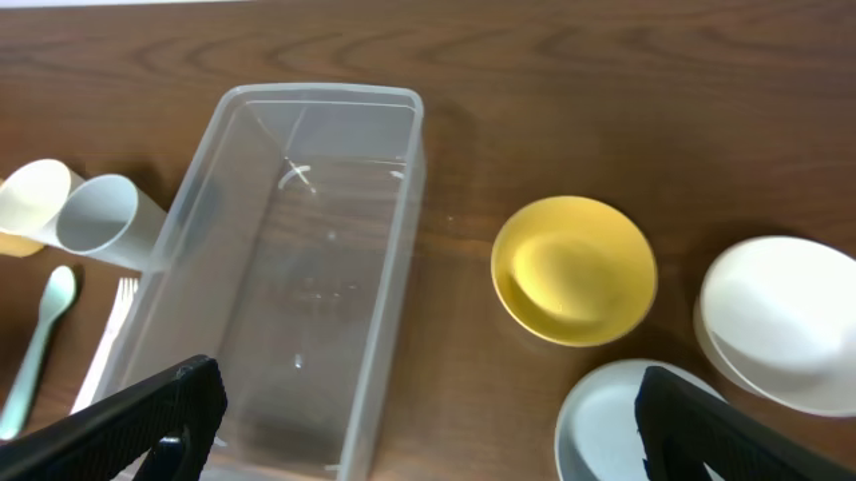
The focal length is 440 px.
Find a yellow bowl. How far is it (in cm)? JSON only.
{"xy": [571, 258], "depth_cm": 37.3}
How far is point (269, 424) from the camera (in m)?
0.361
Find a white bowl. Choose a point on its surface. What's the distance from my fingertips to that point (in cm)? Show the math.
Where the fingertips would meet: at (423, 398), depth ≈ 9.5 cm
White bowl: at (777, 301), depth ≈ 33.4 cm
Ahead = object depth − fingertip depth = 33.4 − 9.5 = 23.9 cm
Right of the fingertips ≈ 27.5 cm
Down from the fingertips ≈ 1.4 cm
Straight-line distance = √(ahead² + right² + down²) = √(23.9² + 27.5² + 1.4²) = 36.5 cm
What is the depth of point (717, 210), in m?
0.371
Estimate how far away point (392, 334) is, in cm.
35.3
